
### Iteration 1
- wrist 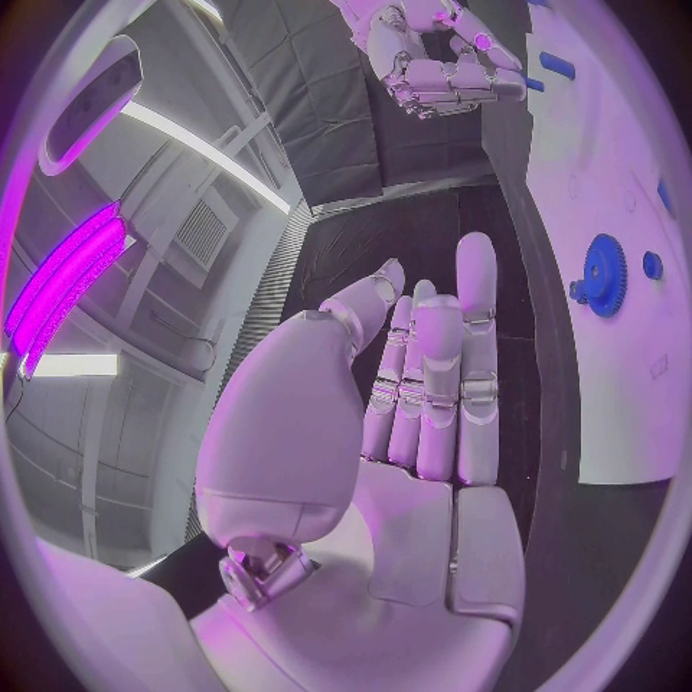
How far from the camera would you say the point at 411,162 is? approx. 91.8 centimeters
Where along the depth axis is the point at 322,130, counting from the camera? approx. 80.5 centimeters
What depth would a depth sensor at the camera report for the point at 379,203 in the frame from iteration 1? approx. 118.2 centimeters
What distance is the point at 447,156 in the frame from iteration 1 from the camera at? approx. 83.1 centimeters

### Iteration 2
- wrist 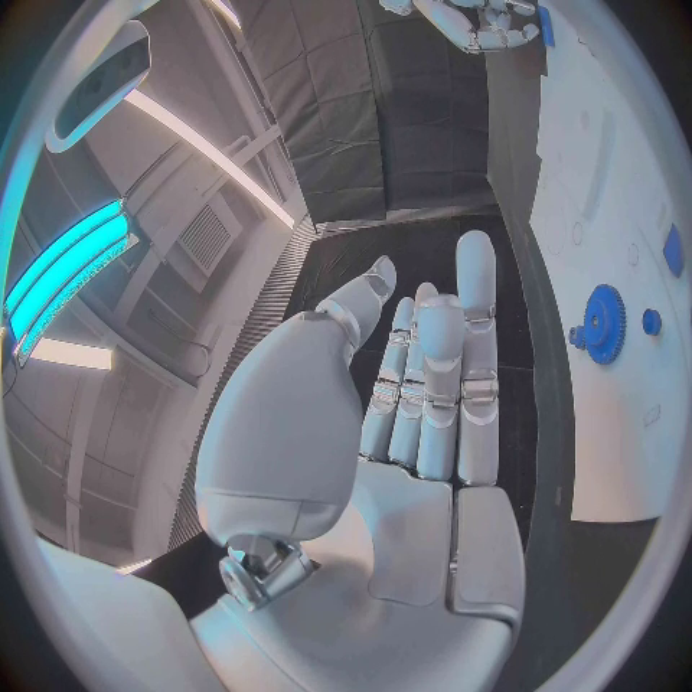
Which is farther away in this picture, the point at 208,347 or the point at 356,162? the point at 208,347
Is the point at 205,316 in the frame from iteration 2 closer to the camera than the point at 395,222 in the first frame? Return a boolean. false

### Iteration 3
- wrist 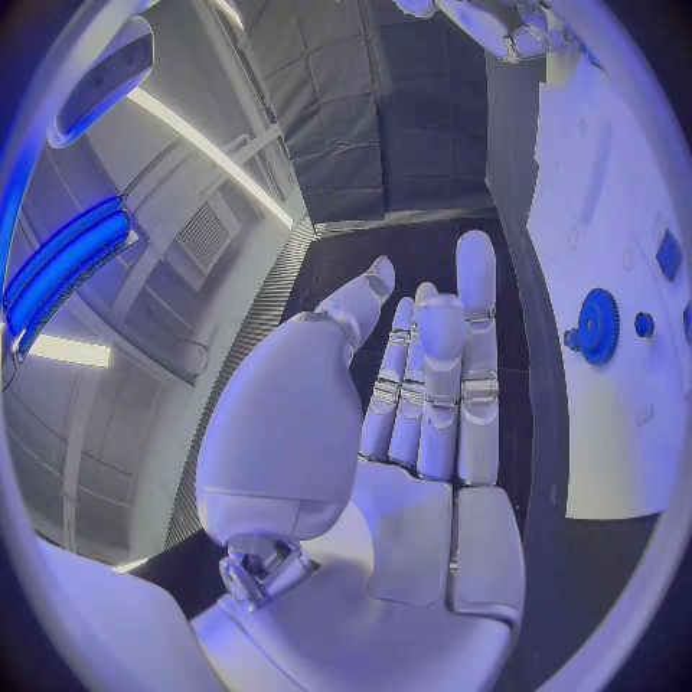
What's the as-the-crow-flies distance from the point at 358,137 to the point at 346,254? approx. 60.7 centimeters
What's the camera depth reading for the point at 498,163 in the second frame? approx. 33.7 centimeters
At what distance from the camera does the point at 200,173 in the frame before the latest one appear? approx. 112.0 centimeters
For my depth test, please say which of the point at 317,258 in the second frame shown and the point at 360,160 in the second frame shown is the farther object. the point at 317,258 in the second frame shown
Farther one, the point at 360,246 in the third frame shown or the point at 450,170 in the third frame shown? the point at 360,246 in the third frame shown
